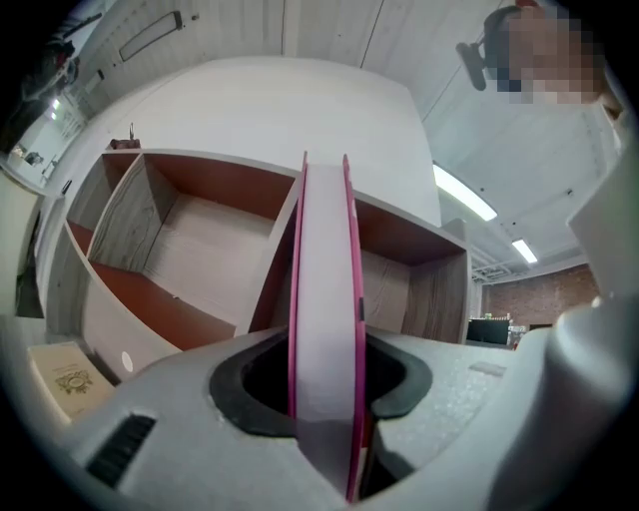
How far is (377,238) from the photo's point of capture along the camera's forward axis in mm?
226

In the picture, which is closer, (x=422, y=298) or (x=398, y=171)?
(x=422, y=298)

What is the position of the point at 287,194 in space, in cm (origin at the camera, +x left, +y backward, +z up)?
(4.3, -18.8, 7.7)

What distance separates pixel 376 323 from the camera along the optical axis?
25.4 cm

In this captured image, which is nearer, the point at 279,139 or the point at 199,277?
the point at 199,277

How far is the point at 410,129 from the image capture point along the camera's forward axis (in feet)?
1.567

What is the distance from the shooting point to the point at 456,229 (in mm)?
189

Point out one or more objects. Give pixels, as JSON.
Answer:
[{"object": "book", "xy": [324, 300]}]

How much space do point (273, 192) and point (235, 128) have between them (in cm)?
38.2

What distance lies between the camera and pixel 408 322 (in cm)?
24.5

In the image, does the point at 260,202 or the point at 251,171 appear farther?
the point at 260,202

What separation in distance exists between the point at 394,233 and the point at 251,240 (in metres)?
0.239

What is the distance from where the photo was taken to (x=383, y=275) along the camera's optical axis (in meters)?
0.280

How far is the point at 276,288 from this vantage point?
0.200m

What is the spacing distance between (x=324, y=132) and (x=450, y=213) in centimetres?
253.0

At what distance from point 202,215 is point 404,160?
56.7 cm

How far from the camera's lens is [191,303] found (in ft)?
0.702

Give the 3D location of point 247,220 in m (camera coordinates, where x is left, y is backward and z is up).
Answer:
(0.138, -0.267, 0.063)
